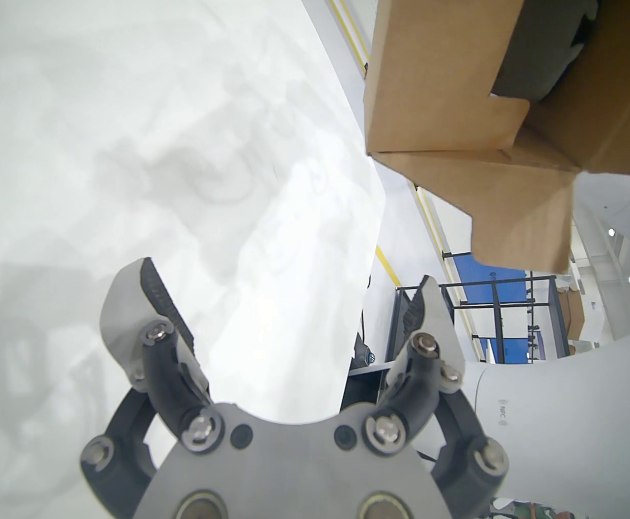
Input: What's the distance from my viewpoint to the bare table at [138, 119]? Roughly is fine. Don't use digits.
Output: eighteen centimetres
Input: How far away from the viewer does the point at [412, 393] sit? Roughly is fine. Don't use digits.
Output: seven centimetres
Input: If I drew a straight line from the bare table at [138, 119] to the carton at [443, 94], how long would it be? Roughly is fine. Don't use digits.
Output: twenty-two centimetres
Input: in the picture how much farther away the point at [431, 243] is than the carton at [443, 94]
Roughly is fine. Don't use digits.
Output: three hundred thirty-four centimetres
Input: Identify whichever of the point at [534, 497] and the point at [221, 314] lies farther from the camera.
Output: the point at [534, 497]
